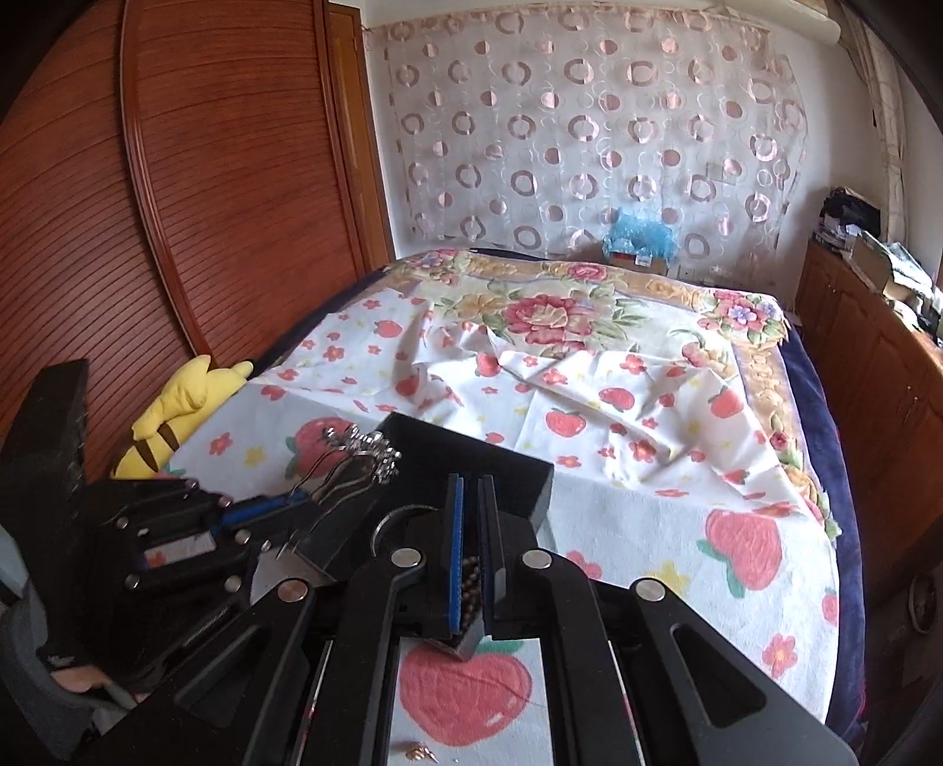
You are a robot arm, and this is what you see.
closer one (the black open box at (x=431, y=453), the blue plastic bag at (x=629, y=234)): The black open box
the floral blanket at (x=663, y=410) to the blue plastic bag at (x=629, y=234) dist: 135 cm
